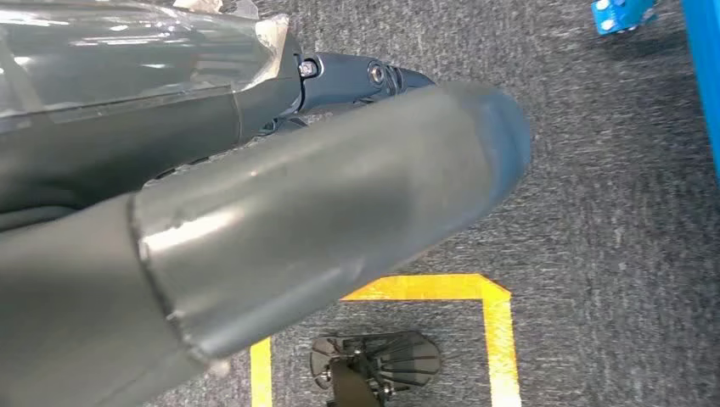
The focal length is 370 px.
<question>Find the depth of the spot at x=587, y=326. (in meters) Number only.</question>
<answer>0.39</answer>
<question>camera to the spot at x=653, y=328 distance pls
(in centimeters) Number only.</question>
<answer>38</answer>
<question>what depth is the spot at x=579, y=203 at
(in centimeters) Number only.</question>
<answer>40</answer>
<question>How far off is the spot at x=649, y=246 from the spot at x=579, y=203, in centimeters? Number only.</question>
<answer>8</answer>
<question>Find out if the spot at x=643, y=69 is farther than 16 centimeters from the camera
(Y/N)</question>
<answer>Y</answer>
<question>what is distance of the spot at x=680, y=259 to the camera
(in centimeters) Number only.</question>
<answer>38</answer>
